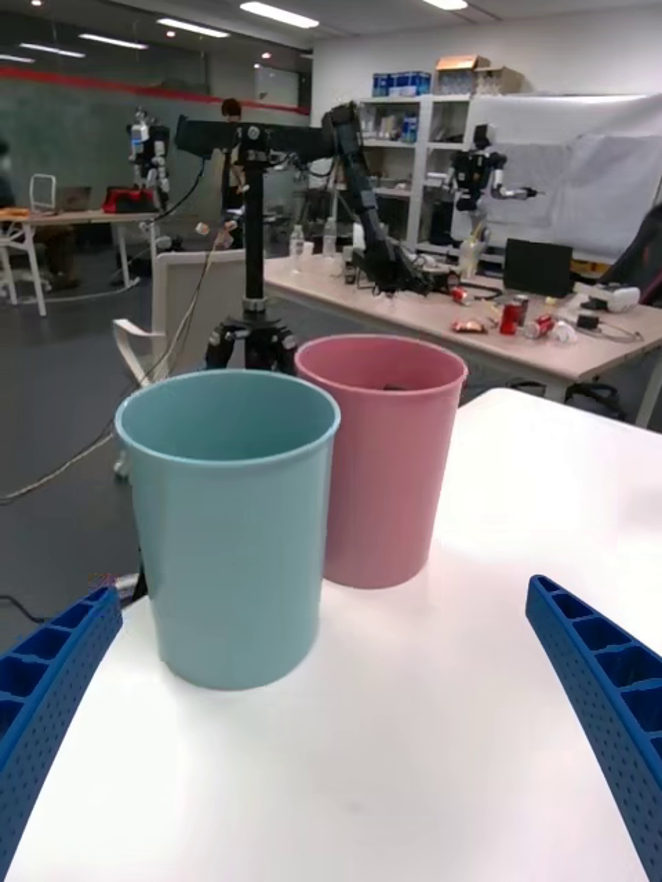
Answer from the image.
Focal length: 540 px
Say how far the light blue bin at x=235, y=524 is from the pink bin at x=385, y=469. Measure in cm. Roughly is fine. 17 cm.
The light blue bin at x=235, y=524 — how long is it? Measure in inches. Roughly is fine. 11 in.
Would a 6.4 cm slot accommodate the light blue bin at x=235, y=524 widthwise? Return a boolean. False
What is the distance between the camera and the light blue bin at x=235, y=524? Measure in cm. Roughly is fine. 36 cm.
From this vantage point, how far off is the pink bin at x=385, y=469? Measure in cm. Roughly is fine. 49 cm.
